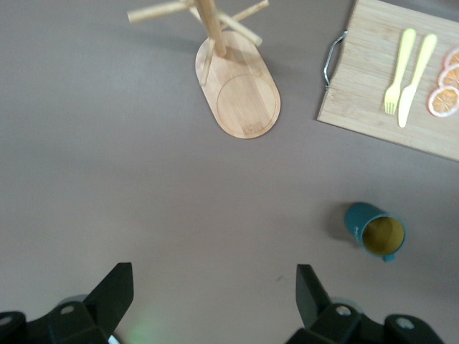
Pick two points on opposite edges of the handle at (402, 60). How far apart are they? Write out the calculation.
Physical size ≈ 10.0 cm
Edges: (397, 83), (410, 28)
Apparent size = √((410 - 397)² + (83 - 28)²) = 57 px
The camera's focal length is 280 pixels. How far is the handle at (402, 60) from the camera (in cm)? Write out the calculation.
Depth = focal length · physical size / apparent size = 280 · 10.0 / 57 = 49.1 cm
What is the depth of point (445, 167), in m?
0.57
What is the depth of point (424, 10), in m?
0.53
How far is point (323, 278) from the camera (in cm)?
62.8
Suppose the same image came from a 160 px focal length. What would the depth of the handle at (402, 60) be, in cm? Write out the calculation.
Depth = focal length · physical size / apparent size = 160 · 10.0 / 57 = 28.1 cm
